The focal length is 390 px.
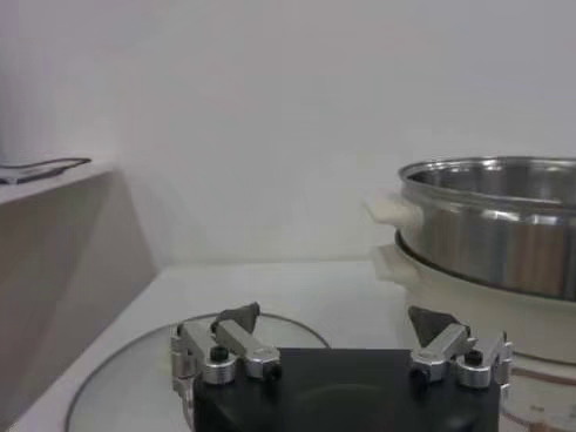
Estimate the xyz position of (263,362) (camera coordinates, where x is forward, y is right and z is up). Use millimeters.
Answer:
(148, -9, -55)

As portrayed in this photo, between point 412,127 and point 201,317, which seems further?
point 412,127

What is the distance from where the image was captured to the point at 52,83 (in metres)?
0.705

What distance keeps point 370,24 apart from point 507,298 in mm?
523

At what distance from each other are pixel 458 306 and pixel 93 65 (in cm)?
69.4

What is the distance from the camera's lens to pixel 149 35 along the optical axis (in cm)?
67.0

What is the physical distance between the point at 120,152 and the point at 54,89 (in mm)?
148

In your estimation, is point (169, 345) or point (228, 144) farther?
point (228, 144)

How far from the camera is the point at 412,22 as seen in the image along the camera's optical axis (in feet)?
2.055

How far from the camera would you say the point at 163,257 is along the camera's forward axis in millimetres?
780

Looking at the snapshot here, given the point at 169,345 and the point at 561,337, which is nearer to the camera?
the point at 561,337

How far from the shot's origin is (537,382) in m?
0.277

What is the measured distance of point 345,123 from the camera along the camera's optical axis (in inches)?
26.71

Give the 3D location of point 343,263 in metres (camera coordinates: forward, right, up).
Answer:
(0.721, 0.105, -0.089)

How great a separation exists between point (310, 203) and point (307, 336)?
281mm

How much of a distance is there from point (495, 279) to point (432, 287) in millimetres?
63

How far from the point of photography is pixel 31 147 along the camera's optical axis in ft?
2.426

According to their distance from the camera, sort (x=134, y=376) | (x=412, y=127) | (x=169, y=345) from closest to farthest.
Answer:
(x=134, y=376)
(x=169, y=345)
(x=412, y=127)

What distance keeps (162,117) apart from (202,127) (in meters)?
0.072

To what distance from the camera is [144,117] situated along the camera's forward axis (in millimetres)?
707

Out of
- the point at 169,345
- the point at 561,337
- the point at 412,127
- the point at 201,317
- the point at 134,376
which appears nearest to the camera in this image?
the point at 561,337

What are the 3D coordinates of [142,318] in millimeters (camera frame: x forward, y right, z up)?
(608, -221, -157)

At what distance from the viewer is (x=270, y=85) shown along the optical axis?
67.3 centimetres
